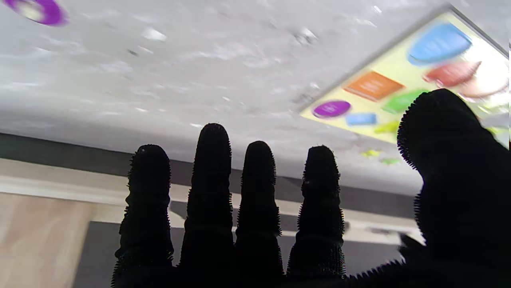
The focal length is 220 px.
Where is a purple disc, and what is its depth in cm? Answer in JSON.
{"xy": [330, 109], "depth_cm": 29.4}
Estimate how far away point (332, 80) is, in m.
0.240
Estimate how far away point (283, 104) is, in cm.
29.2
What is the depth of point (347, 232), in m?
0.729
